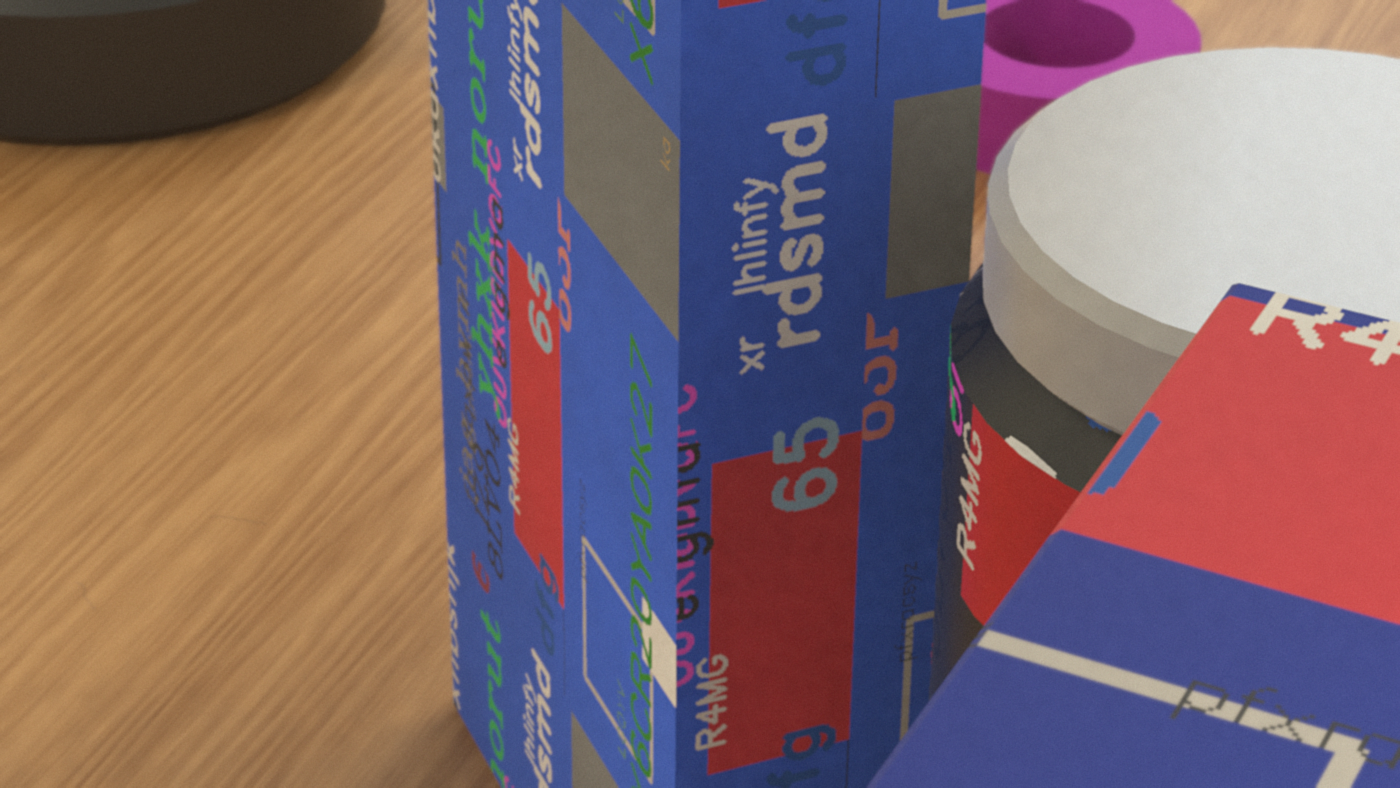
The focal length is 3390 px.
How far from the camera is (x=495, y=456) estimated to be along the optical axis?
0.480m

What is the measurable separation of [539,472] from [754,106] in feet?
0.305

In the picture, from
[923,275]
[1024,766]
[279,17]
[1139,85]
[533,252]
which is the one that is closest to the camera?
[1024,766]

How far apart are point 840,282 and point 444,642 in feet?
0.541

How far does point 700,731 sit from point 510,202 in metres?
0.075

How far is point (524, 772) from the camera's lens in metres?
0.500

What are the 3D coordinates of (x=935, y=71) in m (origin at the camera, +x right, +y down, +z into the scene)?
(0.027, -0.037, 0.391)

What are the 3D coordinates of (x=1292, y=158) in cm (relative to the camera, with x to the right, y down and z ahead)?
(6.4, -2.5, 36.6)

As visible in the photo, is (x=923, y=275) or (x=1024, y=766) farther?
(x=923, y=275)

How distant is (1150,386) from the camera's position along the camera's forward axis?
1.112ft

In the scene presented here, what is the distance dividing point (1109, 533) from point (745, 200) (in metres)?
0.162

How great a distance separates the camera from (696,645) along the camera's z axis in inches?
16.60

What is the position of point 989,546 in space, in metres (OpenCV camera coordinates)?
(0.031, 0.016, 0.364)

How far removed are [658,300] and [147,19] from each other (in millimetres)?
296

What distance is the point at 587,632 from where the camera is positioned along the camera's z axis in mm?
455

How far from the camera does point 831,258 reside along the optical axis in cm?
39.9

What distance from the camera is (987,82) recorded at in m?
0.672

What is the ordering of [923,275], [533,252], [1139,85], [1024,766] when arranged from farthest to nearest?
1. [533,252]
2. [923,275]
3. [1139,85]
4. [1024,766]

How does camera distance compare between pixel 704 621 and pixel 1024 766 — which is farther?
pixel 704 621

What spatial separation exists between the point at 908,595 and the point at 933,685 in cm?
3.9

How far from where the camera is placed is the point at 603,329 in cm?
42.2

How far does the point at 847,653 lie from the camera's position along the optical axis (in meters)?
0.432
